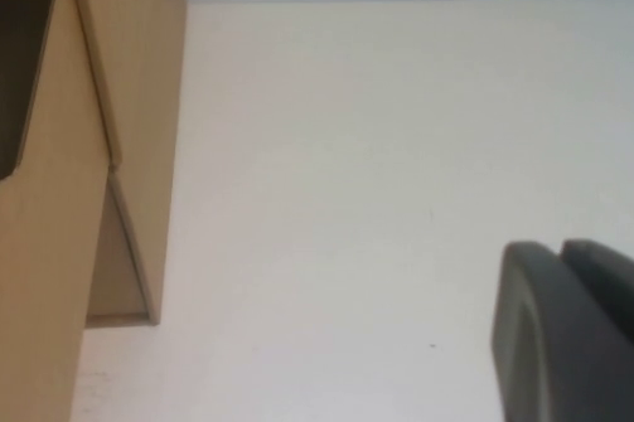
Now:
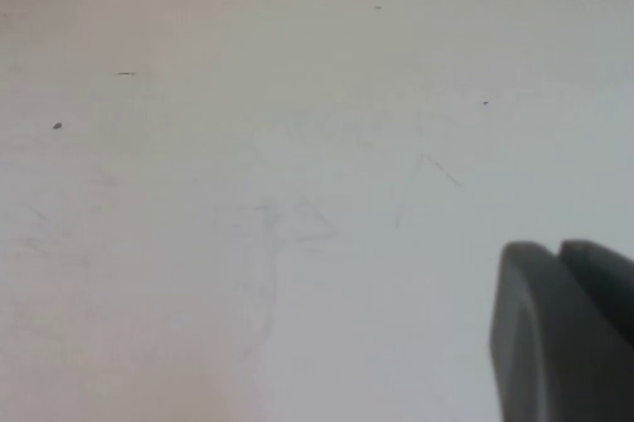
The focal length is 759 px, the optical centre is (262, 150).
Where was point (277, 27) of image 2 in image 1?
[356, 390]
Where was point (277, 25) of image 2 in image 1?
[356, 387]
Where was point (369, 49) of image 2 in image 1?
[441, 421]
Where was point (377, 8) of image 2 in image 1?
[445, 359]
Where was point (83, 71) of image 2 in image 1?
out of view
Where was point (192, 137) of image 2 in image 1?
out of view
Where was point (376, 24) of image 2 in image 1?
[445, 384]
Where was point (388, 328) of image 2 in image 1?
out of view
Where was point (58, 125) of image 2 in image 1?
out of view
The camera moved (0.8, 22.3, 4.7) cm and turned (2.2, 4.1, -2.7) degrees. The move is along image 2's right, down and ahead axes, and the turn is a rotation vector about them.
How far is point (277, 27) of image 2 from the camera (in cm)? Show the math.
In image 1: (356, 390)
Lens distortion: small
Corrected for the turn = (356, 390) rotated by (-2.2, -4.1, 2.7) degrees = (290, 424)
Parallax in y = 424 - 27 = 397 px
Pixels from centre = 424 - 150 = 274 px
Depth = (focal length × move down - pixels from centre × move ahead) / parallax = (759 × 22.3 - 274 × 4.7) / 397 = (16925.7 - 1287.8) / 397 = 15637.9 / 397 = 39.4 cm
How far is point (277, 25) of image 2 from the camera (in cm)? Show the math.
In image 1: (356, 387)
Lens distortion: small
Corrected for the turn = (356, 387) rotated by (-2.2, -4.1, 2.7) degrees = (290, 421)
Parallax in y = 421 - 25 = 396 px
Pixels from centre = 421 - 150 = 271 px
Depth = (focal length × move down - pixels from centre × move ahead) / parallax = (759 × 22.3 - 271 × 4.7) / 396 = (16925.7 - 1273.7) / 396 = 15652 / 396 = 39.5 cm
